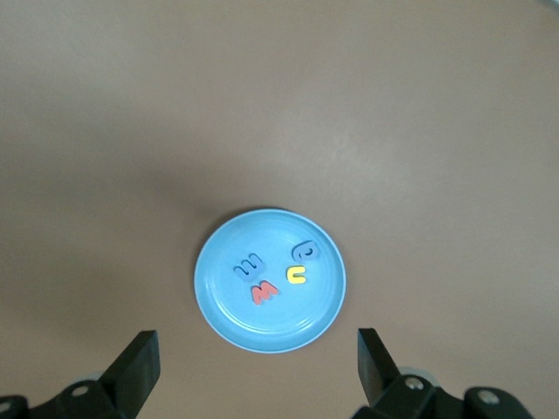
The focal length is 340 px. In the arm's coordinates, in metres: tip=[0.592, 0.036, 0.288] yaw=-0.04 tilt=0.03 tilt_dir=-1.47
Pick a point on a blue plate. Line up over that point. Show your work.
Blue plate: at (271, 271)
Going straight down, the gripper lands at: (270, 225)
Gap right in the image ≈ 0.000 m
Gap up in the image ≈ -0.062 m
Image right, in the arm's axes = (cos(yaw), sin(yaw)) = (cos(-0.04), sin(-0.04)) = (0.999, -0.040)
Image up, in the arm's axes = (-sin(yaw), cos(yaw)) = (0.040, 0.999)
Move = gap right × image right + gap up × image up = 0.000 × (0.999, -0.040) + (-0.062) × (0.040, 0.999) = (-0.002, -0.062) m
Goal = tip + move = (0.592, 0.036) + (-0.002, -0.062) = (0.590, -0.026) m
Distance to move = √((-0.002)² + (-0.062)²) = 0.062 m
Lined up already (within 0.02 m)? 0.062 ≥ 0.02, so no
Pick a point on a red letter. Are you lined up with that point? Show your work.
Red letter: at (260, 292)
Going straight down, the gripper lands at: (270, 225)
Gap right in the image ≈ -0.014 m
Gap up in the image ≈ -0.092 m
Image right, in the arm's axes = (cos(yaw), sin(yaw)) = (cos(-0.04), sin(-0.04)) = (0.999, -0.040)
Image up, in the arm's axes = (-sin(yaw), cos(yaw)) = (0.040, 0.999)
Move = gap right × image right + gap up × image up = -0.014 × (0.999, -0.040) + (-0.092) × (0.040, 0.999) = (-0.018, -0.091) m
Goal = tip + move = (0.592, 0.036) + (-0.018, -0.091) = (0.574, -0.055) m
Distance to move = √((-0.018)² + (-0.091)²) = 0.093 m
Lined up (within 0.02 m)? 0.093 ≥ 0.02, so no
